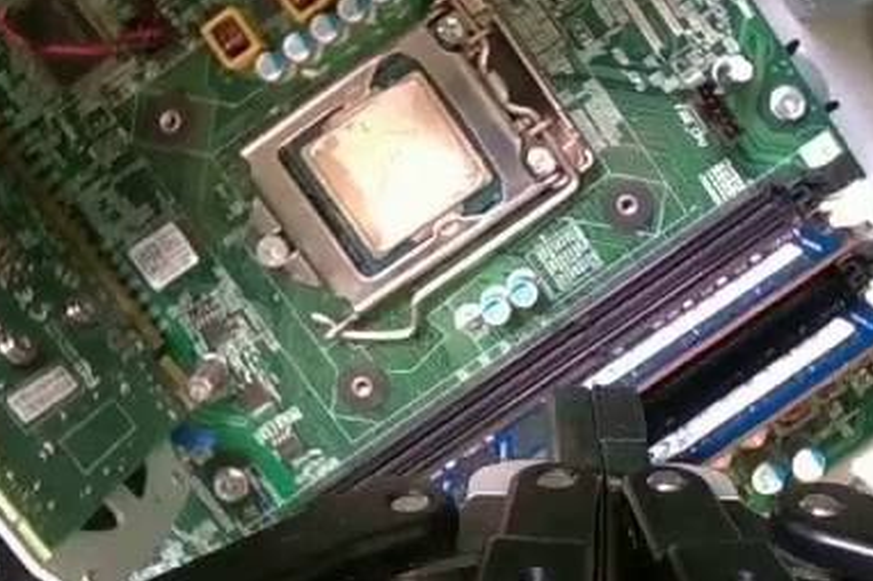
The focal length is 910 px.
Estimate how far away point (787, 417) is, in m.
0.207
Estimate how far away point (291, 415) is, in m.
0.212
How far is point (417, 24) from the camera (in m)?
0.200
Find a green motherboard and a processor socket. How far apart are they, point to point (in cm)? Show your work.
Green motherboard: at (348, 49), depth ≈ 20.3 cm
Processor socket: at (439, 147), depth ≈ 20.2 cm
Gap in the image plane ≈ 3.0 cm
Depth gap = 20.3 - 20.2 = 0.1 cm
Total distance = √(gap in the image plane² + depth gap²) = √(3.0² + 0.1²) = 3.0 cm
